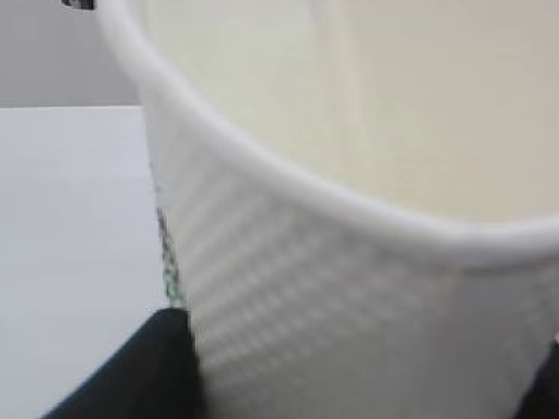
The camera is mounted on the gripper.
Q: Is the surface at [38, 226] farther from the camera than the cup at [447, 60]? Answer yes or no.
A: yes
Q: So how far is the surface at [395, 299] from the cup at [447, 60] (metres)? Number only.
A: 0.060
Q: Quick one: depth of the surface at [145, 185] (metres)? Number only.
A: 0.571
Q: Tell which is farther away: the surface at [224, 376] or the surface at [395, 299].
A: surface at [224, 376]
Q: Along the viewing direction, how far away is the surface at [66, 413] (metres)? Number only.
A: 0.089
Q: Tell me how far into the scene the surface at [511, 110] sits, measured from the camera. Use metres. Number only.
A: 0.112
Q: Estimate the distance between the camera and the surface at [278, 32]. Use metres. Number only.
A: 0.120
